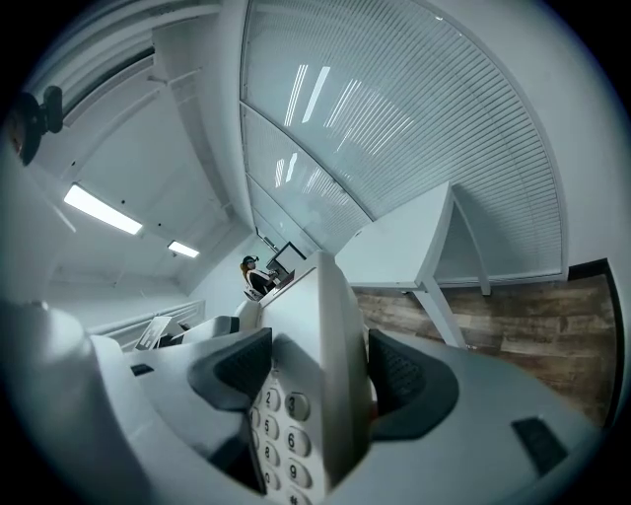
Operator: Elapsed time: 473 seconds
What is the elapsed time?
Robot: 473 seconds
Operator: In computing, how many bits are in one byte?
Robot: Eight bits
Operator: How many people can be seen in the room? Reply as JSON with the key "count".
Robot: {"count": 1}
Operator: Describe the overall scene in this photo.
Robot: A wide fisheye view shows a bright room with pale walls and large windows covered by blinds. In the foreground, a gripper with dark pads is around a pale device that has a keypad. Further back there is a white table, and a person sits near a screen.
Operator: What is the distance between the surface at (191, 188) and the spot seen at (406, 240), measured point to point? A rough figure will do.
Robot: Looks like 3.80 metres.
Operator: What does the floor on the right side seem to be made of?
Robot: Wood or wood-look planks
